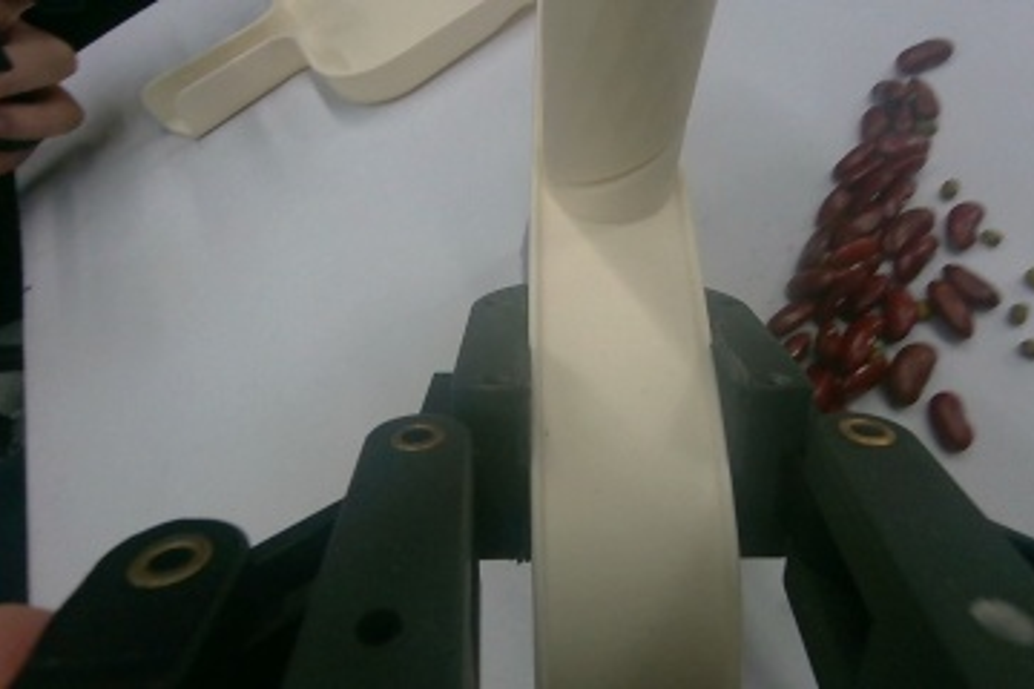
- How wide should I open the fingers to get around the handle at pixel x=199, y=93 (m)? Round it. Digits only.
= 0.03
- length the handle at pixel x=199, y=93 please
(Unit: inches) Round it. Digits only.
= 3
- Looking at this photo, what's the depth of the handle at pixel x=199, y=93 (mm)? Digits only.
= 298
